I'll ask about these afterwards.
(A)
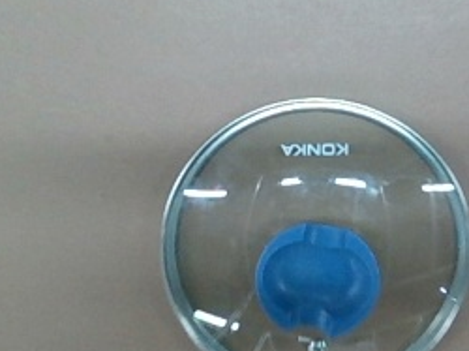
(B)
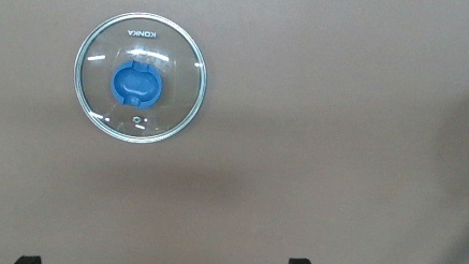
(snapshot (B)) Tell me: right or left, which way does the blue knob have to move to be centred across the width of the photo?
Right

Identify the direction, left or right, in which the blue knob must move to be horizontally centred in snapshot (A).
Left

